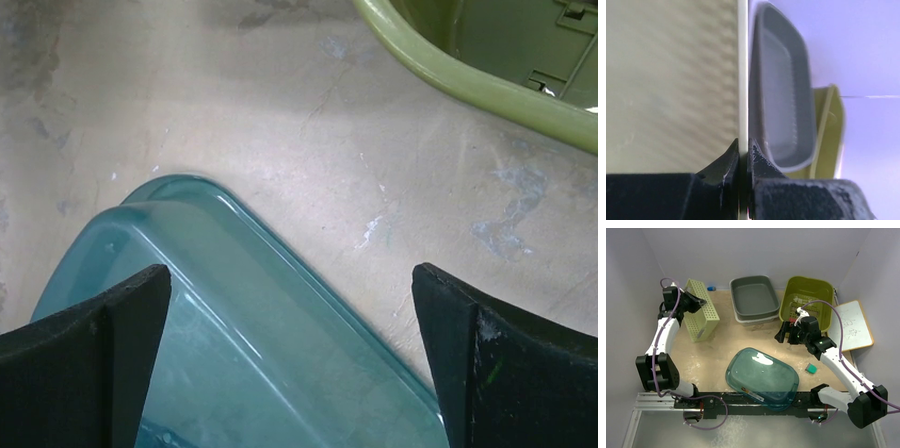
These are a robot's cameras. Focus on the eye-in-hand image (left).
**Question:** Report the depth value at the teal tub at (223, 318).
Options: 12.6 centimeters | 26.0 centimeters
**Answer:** 26.0 centimeters

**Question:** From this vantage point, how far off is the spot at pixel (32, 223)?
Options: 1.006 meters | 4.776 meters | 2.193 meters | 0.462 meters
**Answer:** 0.462 meters

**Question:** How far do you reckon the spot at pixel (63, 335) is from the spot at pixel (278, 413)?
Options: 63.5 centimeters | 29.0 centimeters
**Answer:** 29.0 centimeters

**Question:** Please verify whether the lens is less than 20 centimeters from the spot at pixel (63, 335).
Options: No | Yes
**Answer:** Yes

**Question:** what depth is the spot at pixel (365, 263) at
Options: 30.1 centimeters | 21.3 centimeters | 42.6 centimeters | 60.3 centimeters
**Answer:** 30.1 centimeters

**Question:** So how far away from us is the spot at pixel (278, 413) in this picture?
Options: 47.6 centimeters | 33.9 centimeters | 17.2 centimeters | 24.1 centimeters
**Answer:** 33.9 centimeters

